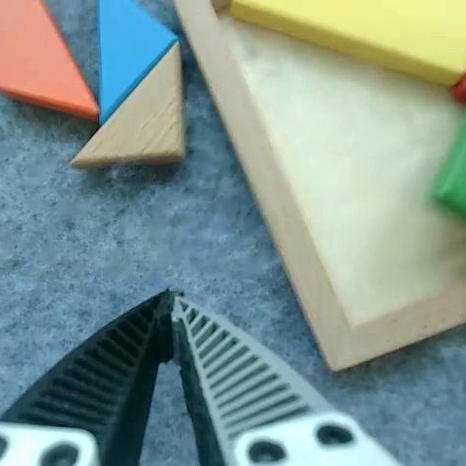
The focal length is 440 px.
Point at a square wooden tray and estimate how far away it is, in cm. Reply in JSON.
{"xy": [266, 189], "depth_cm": 12.3}
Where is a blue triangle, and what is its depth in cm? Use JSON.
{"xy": [129, 44], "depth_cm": 13.0}
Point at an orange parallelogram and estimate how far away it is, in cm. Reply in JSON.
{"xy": [21, 49], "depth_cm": 13.3}
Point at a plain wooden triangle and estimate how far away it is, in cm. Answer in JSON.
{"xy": [142, 127], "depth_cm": 12.7}
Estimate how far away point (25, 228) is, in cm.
13.9
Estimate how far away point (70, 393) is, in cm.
8.8
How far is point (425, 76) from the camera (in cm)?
12.4
